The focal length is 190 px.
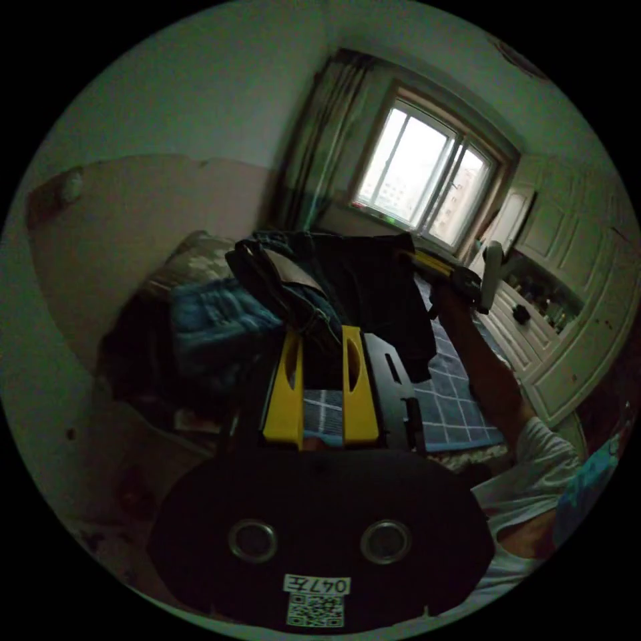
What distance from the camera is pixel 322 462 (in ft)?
0.161

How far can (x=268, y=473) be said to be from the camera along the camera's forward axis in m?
0.045
